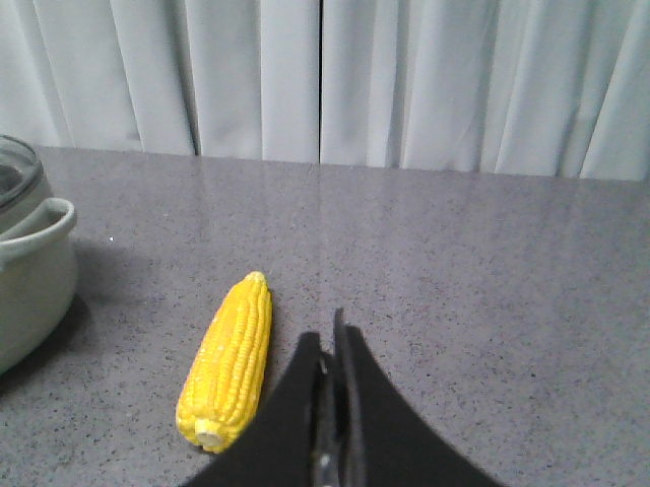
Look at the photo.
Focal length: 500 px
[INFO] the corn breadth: 5 centimeters.
